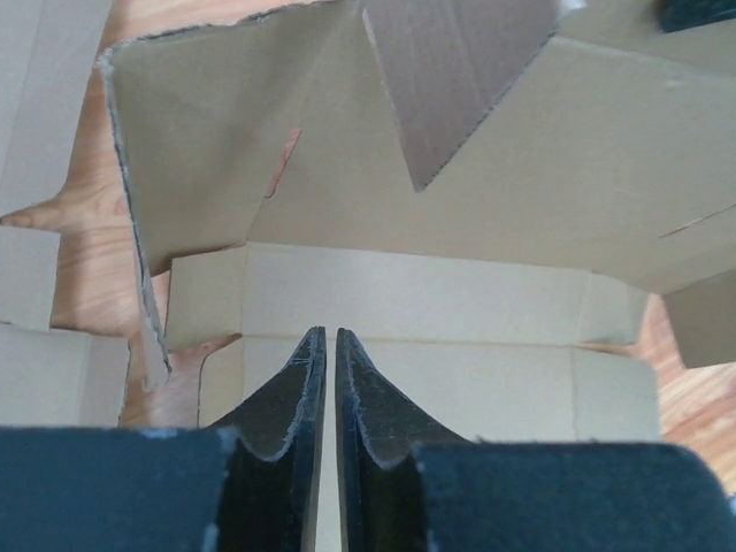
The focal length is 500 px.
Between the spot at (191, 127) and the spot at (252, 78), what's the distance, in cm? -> roughly 2.3 centimetres
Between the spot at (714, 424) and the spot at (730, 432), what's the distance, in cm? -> roughly 1.8 centimetres
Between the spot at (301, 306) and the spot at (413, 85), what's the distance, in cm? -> roughly 21.2 centimetres
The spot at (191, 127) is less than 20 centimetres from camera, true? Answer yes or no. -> yes
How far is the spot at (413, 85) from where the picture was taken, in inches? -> roughly 4.6 inches
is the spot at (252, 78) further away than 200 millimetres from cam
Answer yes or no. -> no
